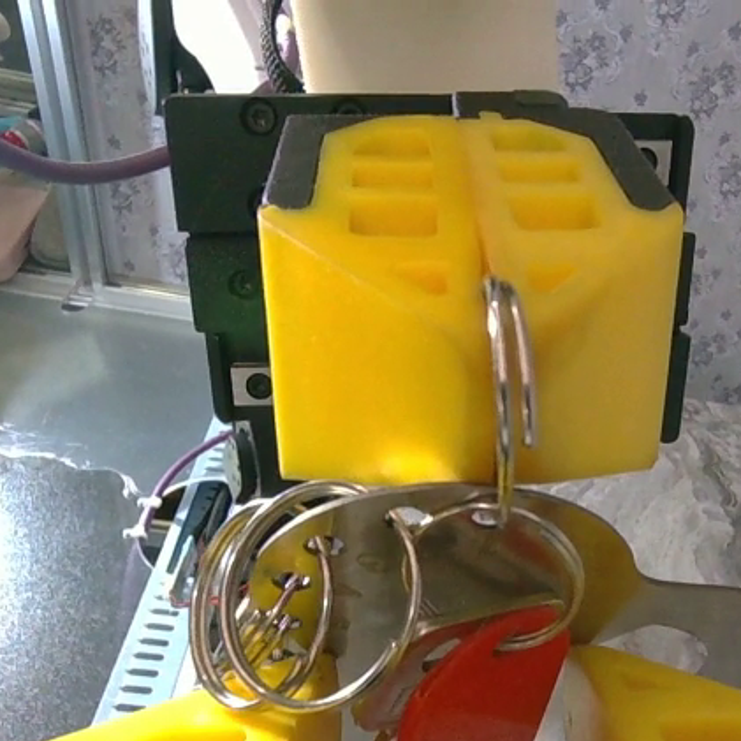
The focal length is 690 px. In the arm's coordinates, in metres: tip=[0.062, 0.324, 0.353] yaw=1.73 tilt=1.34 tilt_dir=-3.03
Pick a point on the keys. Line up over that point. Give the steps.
Keys: at (479, 694)
Where the gripper would land: (453, 683)
Error right in the image ≈ 0.002 m
Error up in the image ≈ -0.004 m
Image right, in the arm's axes = (cos(yaw), sin(yaw)) = (cos(1.73), sin(1.73)) = (-0.159, 0.987)
Image up, in the arm's axes = (-sin(yaw), cos(yaw)) = (-0.987, -0.159)
Move = error right × image right + error up × image up = 0.002 × (-0.159, 0.987) + (-0.004) × (-0.987, -0.159) = (0.004, 0.003) m
New position = tip + move = (0.062, 0.324) + (0.004, 0.003) = (0.066, 0.327) m
Length of the move = √(0.004² + 0.003²) = 0.005 m
Lined up already (within 0.02 m)? 0.005 < 0.02, so yes
